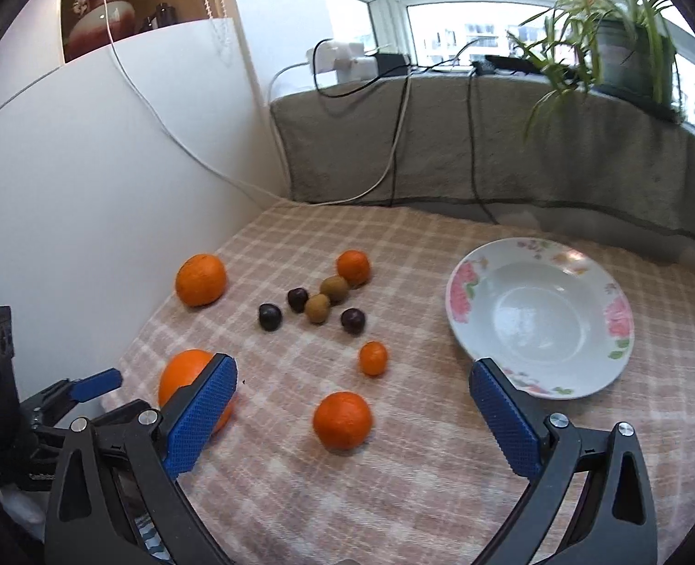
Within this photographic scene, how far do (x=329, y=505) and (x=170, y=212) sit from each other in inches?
15.95

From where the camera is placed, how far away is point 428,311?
25.7 cm

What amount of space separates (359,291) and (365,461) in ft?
0.571

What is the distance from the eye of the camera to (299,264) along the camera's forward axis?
1.166ft

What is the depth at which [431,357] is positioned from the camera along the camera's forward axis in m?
0.220

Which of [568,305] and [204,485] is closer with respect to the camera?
[204,485]

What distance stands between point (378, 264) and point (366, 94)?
0.238 m

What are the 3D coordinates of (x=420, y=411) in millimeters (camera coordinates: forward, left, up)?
(185, -52, -93)

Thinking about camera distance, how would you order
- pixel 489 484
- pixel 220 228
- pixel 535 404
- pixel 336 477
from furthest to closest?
pixel 220 228 → pixel 336 477 → pixel 489 484 → pixel 535 404

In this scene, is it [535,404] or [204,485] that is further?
[204,485]

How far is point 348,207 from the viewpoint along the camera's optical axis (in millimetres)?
446

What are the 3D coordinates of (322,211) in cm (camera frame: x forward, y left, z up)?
(45.6, 4.1, 11.8)

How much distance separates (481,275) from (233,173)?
40.7 centimetres

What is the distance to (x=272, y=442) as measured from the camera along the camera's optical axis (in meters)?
0.186

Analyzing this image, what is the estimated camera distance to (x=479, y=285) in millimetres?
240

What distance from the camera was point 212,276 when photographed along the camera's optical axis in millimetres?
320

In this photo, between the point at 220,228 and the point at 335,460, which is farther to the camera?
the point at 220,228

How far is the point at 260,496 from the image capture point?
0.152 meters

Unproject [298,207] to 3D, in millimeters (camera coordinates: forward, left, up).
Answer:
(484, 87, 133)

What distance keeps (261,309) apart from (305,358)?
71 mm

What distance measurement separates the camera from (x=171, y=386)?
176 millimetres

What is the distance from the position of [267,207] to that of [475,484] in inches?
20.25

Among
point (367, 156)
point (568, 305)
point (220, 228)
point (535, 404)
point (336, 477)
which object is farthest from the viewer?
point (220, 228)
